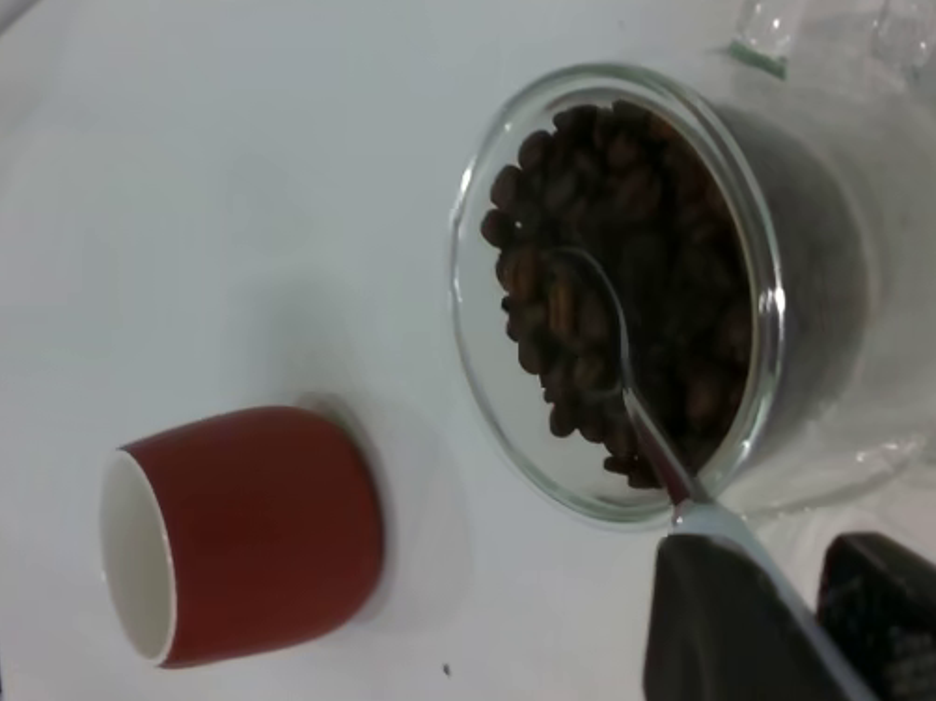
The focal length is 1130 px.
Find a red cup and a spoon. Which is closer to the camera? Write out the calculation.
Red cup: pixel (241, 536), depth ≈ 39.4 cm
Spoon: pixel (698, 513), depth ≈ 19.1 cm
Depths: 19.1 < 39.4
Closer: spoon
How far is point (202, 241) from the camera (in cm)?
54.4
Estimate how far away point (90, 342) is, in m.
0.698
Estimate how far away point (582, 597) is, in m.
0.341
